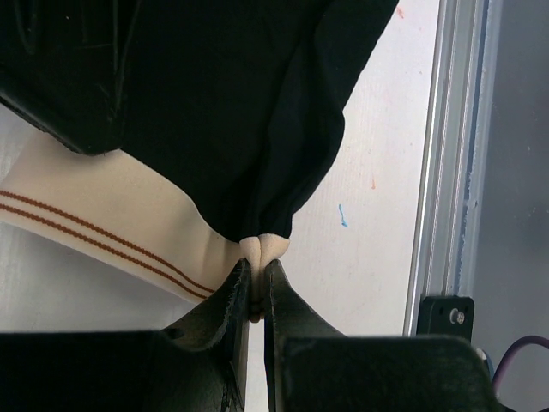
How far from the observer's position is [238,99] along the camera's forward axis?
176 millimetres

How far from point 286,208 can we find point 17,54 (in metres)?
0.108

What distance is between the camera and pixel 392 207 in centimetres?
25.1

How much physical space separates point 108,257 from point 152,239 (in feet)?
0.061

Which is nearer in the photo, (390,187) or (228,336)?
(228,336)

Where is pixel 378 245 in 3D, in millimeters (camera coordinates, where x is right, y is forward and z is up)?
(72, 243, -26)

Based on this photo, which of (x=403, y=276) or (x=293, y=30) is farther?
(x=403, y=276)

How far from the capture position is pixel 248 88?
0.179 meters

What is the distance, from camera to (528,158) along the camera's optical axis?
1.220ft

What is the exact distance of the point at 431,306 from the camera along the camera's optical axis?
10.71 inches

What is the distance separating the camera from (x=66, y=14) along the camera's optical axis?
7.1cm

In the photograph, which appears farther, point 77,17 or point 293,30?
point 293,30

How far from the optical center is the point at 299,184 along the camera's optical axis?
16.6cm

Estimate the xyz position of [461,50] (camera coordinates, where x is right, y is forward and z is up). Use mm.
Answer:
(160, 293, 140)

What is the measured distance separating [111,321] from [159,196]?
59 millimetres

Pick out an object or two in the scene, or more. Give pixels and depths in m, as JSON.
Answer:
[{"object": "metal rail", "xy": [450, 154], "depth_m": 0.287}, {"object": "black cloth", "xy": [214, 103], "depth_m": 0.169}, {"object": "waistband", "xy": [256, 253], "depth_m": 0.136}]

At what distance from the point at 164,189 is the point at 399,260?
0.613ft

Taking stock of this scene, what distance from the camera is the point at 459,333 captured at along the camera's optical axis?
29.7 centimetres
